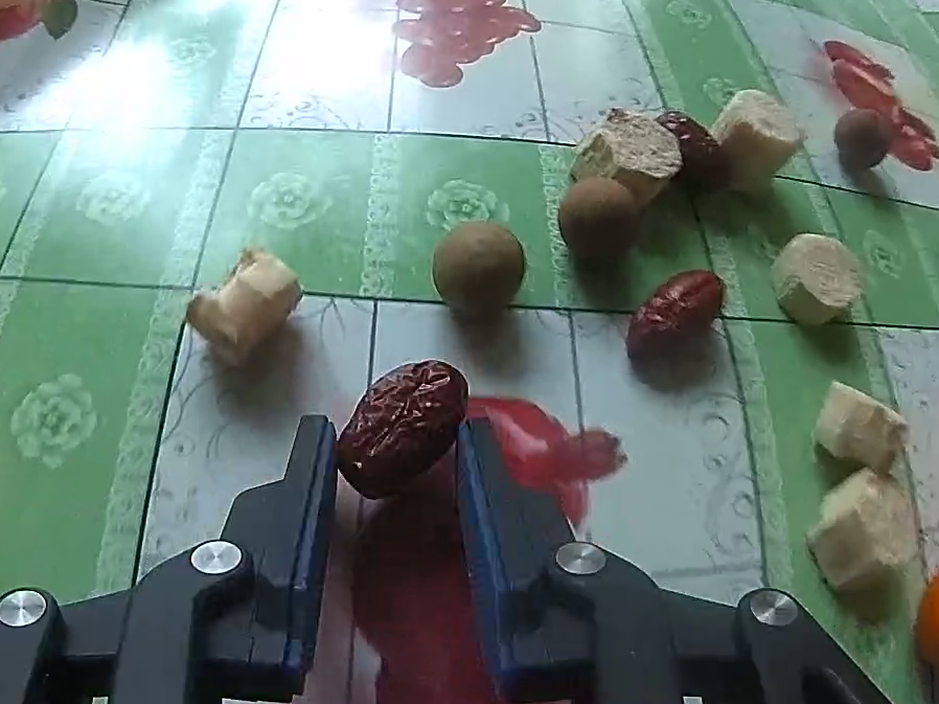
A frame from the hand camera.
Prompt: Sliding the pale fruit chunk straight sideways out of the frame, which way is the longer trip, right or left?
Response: Right

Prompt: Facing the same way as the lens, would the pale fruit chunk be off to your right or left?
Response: Left

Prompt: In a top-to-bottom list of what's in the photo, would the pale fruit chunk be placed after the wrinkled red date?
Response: No

